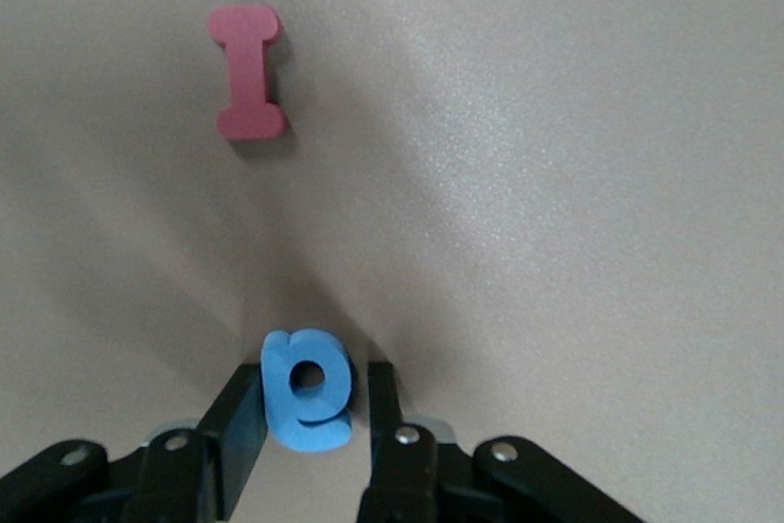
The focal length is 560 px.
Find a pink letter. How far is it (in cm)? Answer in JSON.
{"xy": [242, 29], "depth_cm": 13.2}
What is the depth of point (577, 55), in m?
0.143
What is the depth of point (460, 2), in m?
0.140
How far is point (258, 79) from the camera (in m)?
0.134
